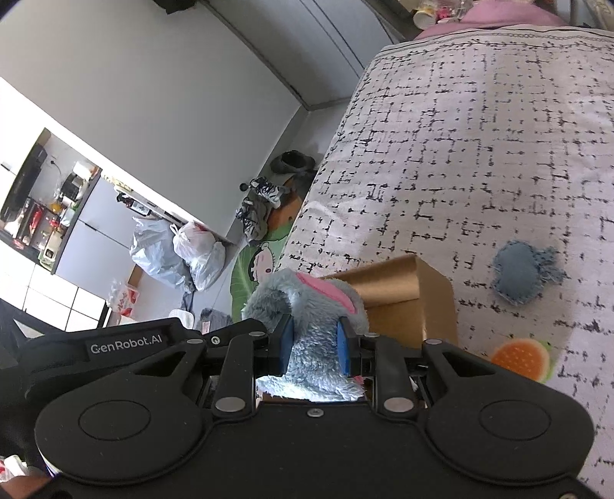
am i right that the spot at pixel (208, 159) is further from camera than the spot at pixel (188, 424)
yes
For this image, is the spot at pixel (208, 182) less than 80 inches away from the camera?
yes
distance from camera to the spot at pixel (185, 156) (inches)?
44.1
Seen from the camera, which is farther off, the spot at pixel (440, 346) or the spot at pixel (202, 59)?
spot at pixel (202, 59)
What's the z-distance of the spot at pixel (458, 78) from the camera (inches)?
13.9
